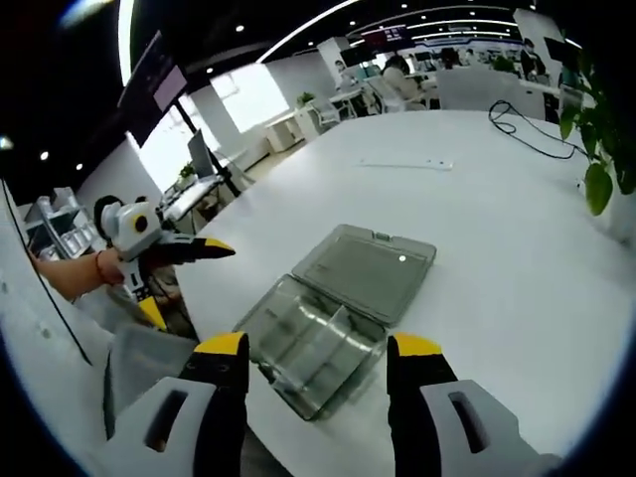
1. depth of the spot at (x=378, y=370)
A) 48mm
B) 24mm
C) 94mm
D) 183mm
D
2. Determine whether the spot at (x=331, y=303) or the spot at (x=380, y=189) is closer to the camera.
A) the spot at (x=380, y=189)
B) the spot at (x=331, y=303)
B
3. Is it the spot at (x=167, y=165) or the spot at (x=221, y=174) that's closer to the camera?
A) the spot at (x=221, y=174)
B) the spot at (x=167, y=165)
A
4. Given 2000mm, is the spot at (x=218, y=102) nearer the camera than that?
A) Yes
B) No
B
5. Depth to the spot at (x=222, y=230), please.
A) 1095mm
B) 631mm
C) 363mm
B
